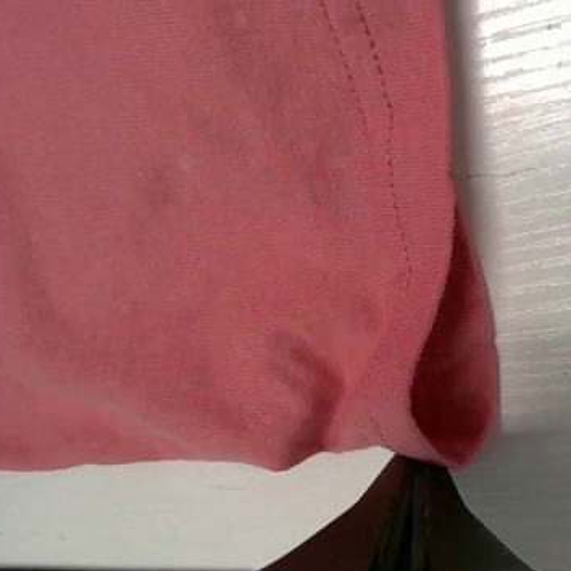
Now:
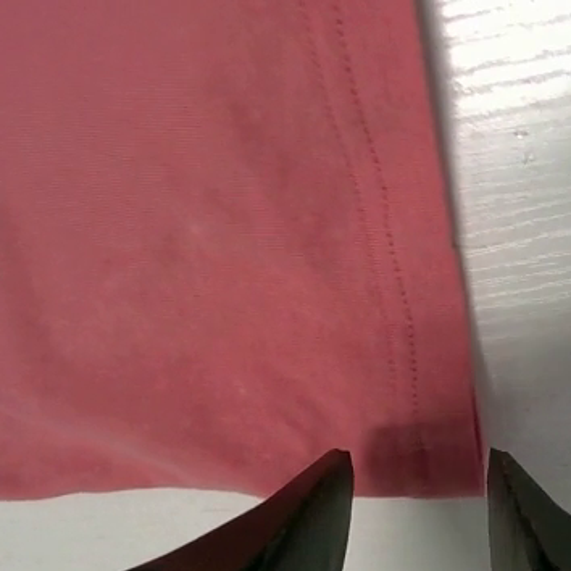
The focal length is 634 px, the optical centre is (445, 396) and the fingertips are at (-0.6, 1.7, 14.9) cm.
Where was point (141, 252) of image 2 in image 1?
[133, 194]
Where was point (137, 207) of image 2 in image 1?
[127, 141]
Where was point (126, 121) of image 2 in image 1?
[109, 40]
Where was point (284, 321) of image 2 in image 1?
[284, 268]
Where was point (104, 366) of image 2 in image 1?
[102, 325]
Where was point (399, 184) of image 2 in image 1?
[404, 99]
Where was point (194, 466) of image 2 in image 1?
[197, 436]
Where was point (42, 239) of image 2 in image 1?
[37, 185]
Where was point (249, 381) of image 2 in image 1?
[249, 338]
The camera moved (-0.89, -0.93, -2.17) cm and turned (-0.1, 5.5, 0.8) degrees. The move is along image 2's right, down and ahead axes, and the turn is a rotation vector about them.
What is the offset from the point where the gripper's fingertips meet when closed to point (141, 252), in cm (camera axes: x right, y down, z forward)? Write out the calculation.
Match in image 1: (133, 194)
Lens distortion: small
With the camera's turn undone = (133, 194) rotated by (0.1, -5.5, -0.8) degrees = (50, 187)
Shift in x = 50 - 141 = -91 px
Pixels from centre = 50 - 445 = -395 px
Depth = (focal length * move right - pixels from centre * move ahead) / shift = (634 * (-0.89) - (-395) * (-2.17)) / (-91) = (-564.26 - 857.15) / (-91) = -1421.41 / (-91) = 15.6 cm
Right of the camera = (x - centre x) * depth / focal length = (141 - 445) * 15.6 / 634 = -7.5 cm
Down from the camera = (y - centre y) * depth / focal length = (252 - 396) * 15.6 / 634 = -3.5 cm
From the fingertips = (right, down, depth) - fingertips = (-7.5, -3.5, 15.6) - (-0.6, 1.7, 14.9) = (-6.9, -5.2, 0.7) cm
Is that point where the fingertips would close? no
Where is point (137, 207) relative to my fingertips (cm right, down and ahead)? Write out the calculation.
Match in image 1: (127, 141)
Lens distortion: small
With the camera's turn undone = (127, 141) rotated by (0.1, -5.5, -0.8) degrees = (43, 131)
Shift in x = 43 - 137 = -94 px
Pixels from centre = 43 - 445 = -402 px
Depth = (focal length * move right - pixels from centre * move ahead) / shift = (634 * (-0.89) - (-402) * (-2.17)) / (-94) = (-564.26 - 872.34) / (-94) = -1436.6 / (-94) = 15.3 cm
Right of the camera = (x - centre x) * depth / focal length = (137 - 445) * 15.3 / 634 = -7.4 cm
Down from the camera = (y - centre y) * depth / focal length = (207 - 396) * 15.3 / 634 = -4.6 cm
From the fingertips = (right, down, depth) - fingertips = (-7.4, -4.6, 15.3) - (-0.6, 1.7, 14.9) = (-6.8, -6.3, 0.4) cm
Is that point where the fingertips would close? no
